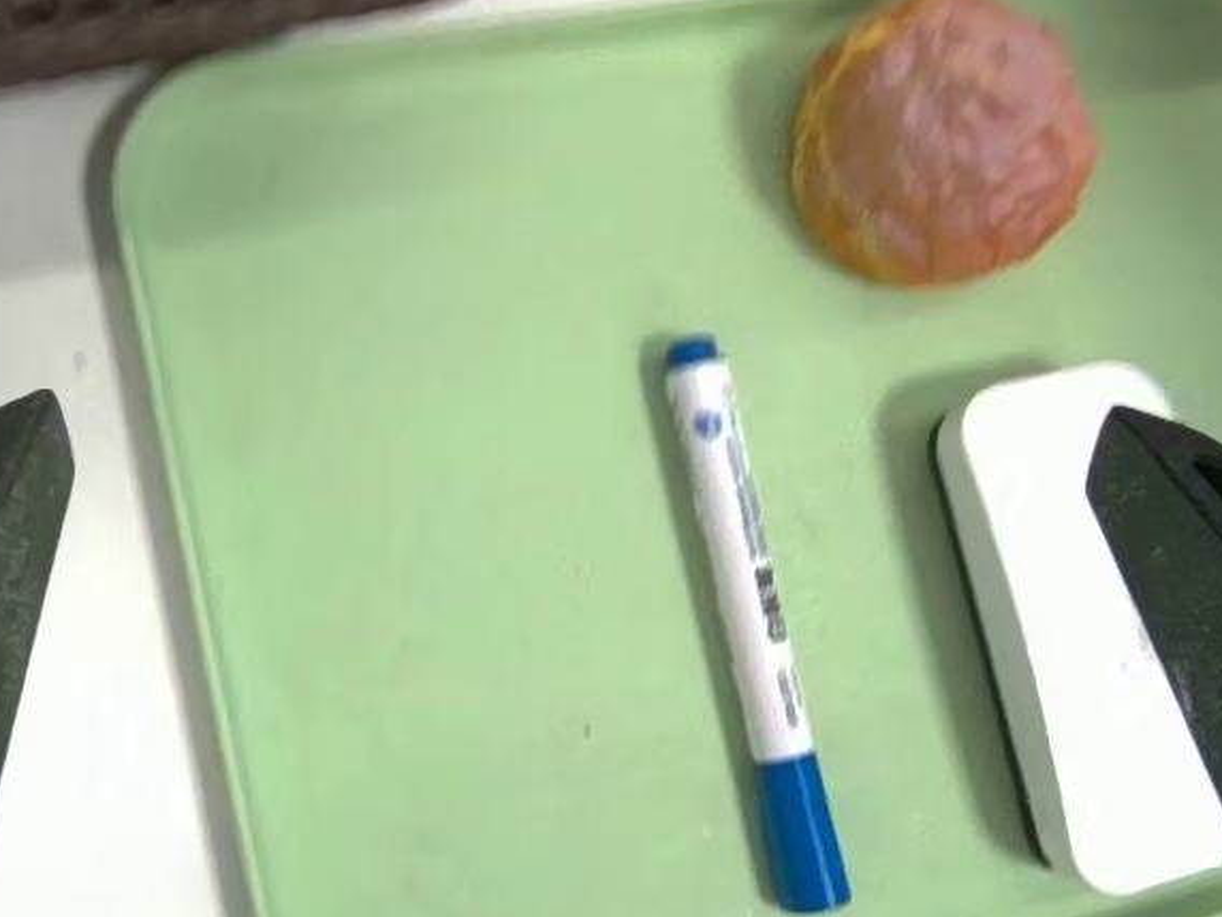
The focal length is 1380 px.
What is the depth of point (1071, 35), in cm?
40.0
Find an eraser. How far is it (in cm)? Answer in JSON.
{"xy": [1122, 798], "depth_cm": 33.6}
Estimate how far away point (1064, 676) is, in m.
0.335
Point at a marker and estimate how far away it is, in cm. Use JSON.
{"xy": [703, 392], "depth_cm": 34.8}
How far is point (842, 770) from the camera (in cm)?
35.4
